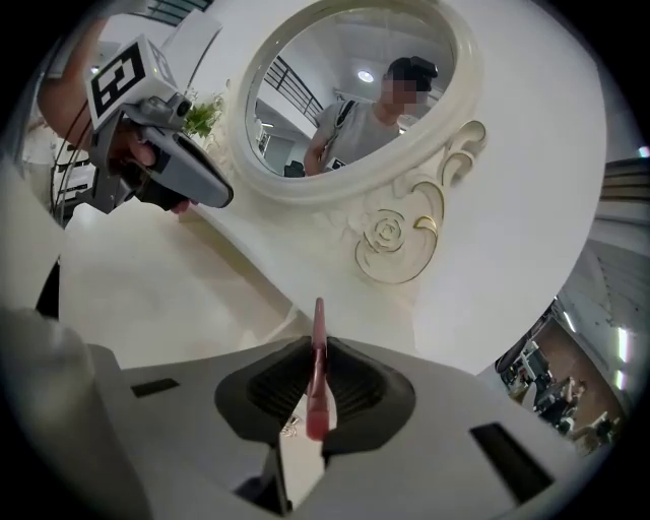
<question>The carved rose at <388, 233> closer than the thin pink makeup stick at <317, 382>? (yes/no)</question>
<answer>No.</answer>
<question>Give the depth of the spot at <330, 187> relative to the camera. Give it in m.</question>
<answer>Around 0.235 m.</answer>
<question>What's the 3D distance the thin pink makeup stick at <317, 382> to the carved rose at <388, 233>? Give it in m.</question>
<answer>Around 0.208 m.</answer>
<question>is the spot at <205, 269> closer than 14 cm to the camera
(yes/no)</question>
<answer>No.</answer>
